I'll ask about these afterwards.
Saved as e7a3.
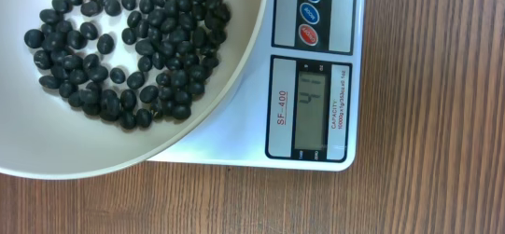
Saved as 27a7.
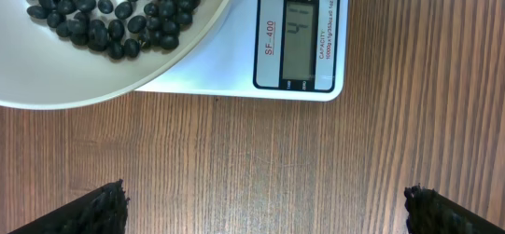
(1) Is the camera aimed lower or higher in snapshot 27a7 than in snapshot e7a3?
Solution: lower
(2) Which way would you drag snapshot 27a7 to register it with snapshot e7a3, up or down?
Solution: down
